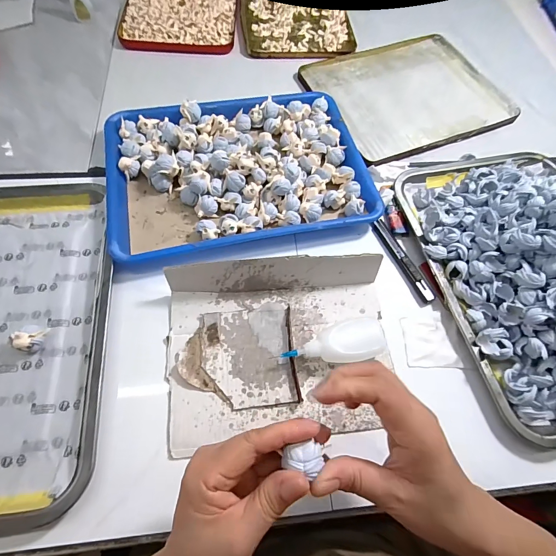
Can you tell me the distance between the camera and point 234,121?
46.8 centimetres

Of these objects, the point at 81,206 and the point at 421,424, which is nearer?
the point at 421,424

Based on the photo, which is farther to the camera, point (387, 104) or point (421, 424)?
point (387, 104)

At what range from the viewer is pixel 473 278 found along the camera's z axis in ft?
1.218

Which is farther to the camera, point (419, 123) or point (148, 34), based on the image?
point (148, 34)

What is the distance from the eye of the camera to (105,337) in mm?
325

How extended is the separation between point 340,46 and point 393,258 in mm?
425

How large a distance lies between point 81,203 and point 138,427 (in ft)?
0.924

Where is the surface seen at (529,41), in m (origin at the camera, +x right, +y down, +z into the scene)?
(0.467, -0.439, 0.606)

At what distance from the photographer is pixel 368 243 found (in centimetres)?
41.3

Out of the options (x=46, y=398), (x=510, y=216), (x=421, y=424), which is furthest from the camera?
(x=510, y=216)

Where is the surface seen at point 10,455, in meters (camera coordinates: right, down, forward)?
(-0.244, 0.162, 0.297)

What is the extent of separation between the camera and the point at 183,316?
1.166 feet

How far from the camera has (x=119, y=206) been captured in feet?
1.285

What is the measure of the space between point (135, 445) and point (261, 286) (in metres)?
0.196

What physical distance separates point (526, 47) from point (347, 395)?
75.8cm

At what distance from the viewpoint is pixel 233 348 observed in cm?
34.3

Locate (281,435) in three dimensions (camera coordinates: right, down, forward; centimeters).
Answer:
(0.2, 9.8, 20.2)

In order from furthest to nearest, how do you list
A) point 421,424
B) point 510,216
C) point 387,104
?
point 387,104 → point 510,216 → point 421,424

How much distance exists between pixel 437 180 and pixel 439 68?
245 millimetres

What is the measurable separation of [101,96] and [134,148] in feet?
0.534

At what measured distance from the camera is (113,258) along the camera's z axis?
35.5 cm

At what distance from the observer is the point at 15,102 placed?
469mm
